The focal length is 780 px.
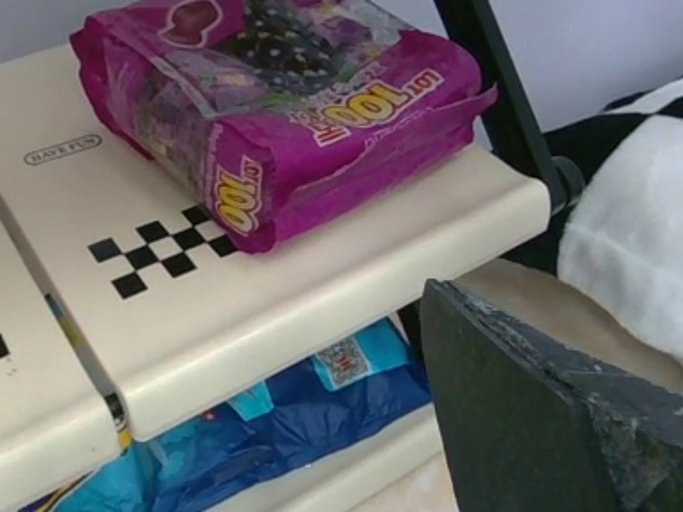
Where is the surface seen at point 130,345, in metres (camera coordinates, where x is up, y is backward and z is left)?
(-0.036, -0.303, 0.084)

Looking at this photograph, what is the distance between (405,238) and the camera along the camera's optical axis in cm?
36.2

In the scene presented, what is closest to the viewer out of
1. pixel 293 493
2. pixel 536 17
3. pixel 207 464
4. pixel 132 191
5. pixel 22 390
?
pixel 22 390

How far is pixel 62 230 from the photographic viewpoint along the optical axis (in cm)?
34.1

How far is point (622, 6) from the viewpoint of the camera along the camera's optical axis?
2.224 ft

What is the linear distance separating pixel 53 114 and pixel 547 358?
35.2cm

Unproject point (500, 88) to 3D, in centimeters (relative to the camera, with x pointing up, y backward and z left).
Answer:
(8.3, -39.9, -7.7)

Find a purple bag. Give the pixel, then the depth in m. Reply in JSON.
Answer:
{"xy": [268, 96], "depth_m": 0.341}

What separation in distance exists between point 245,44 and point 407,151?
0.09 m

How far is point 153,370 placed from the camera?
0.30m

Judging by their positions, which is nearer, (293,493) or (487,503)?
(487,503)

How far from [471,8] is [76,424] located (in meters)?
0.27

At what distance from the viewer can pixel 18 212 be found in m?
0.35

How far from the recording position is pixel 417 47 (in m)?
0.37

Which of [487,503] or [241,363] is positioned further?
[241,363]

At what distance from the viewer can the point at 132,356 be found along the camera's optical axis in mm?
301

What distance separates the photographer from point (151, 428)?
298 mm

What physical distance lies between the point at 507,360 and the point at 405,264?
24.1 centimetres
